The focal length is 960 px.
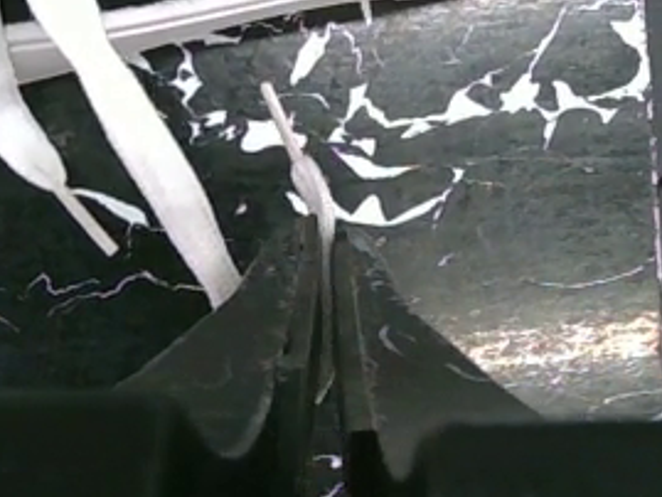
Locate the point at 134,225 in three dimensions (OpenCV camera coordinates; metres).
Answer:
(-0.044, -0.006, 0.218)

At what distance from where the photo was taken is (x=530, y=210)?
22.1cm

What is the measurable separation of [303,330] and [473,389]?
24mm

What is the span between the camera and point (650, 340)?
22.6cm

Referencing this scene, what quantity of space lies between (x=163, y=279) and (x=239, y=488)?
177 millimetres

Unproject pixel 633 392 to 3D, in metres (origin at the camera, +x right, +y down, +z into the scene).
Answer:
(0.071, 0.033, 0.228)

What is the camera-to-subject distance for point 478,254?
222mm

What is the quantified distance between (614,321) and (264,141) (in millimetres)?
91

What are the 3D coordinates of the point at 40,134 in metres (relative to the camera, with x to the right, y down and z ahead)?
(-0.060, -0.024, 0.196)

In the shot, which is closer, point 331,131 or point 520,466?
point 520,466

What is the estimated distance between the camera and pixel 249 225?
21.9 centimetres

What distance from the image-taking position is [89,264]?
0.220 m

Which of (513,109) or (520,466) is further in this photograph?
(513,109)

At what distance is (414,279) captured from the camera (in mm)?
223

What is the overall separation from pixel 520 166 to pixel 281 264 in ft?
0.363

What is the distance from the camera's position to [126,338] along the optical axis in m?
0.222

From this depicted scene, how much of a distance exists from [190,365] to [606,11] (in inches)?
6.23

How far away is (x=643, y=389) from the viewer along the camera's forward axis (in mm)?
228

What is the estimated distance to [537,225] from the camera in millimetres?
222
